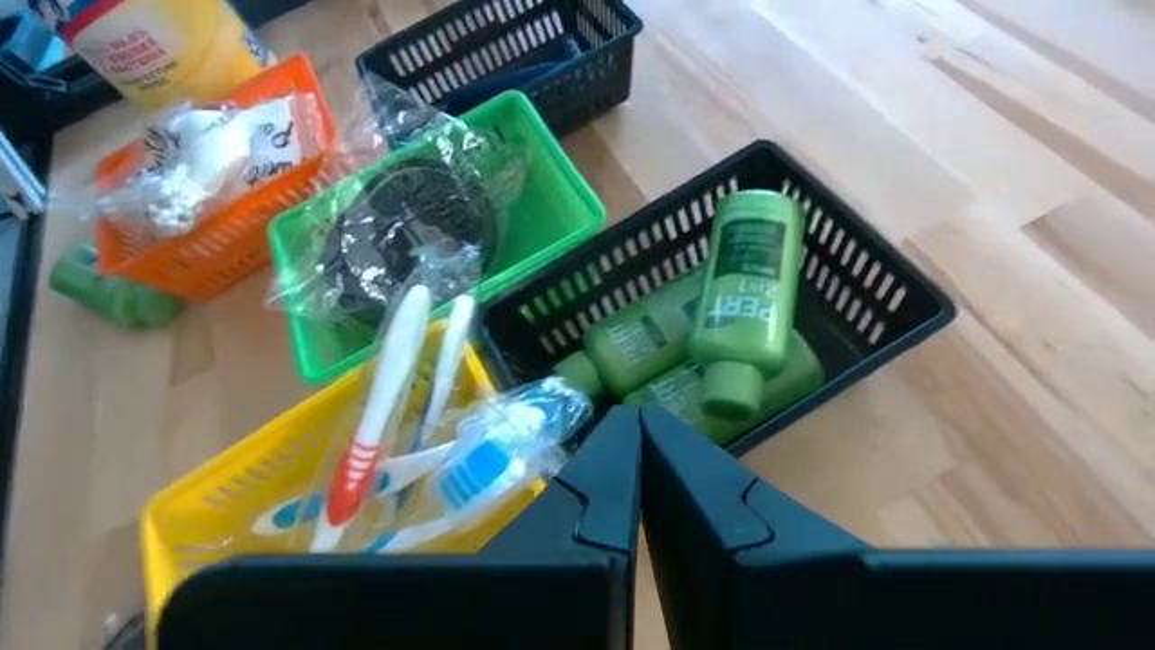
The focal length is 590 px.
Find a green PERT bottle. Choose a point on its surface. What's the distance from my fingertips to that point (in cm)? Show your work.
Where the fingertips would meet: at (645, 424), depth ≈ 10.9 cm
Green PERT bottle: at (740, 340), depth ≈ 21.7 cm
Forward = object depth - fingertip depth = 21.7 - 10.9 = 10.8 cm
Right of the fingertips ≈ 4.6 cm
Down from the fingertips ≈ -1.3 cm
Distance = sqrt(forward^2 + right^2 + down^2) = sqrt(10.8^2 + 4.6^2 + (-1.3)^2) = 11.8 cm
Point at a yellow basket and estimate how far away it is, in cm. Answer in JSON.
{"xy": [199, 515], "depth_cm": 25.1}
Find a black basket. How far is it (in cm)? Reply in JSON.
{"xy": [482, 37], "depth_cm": 38.9}
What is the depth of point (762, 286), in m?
0.224
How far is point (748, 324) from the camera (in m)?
0.218
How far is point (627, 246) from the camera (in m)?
0.264
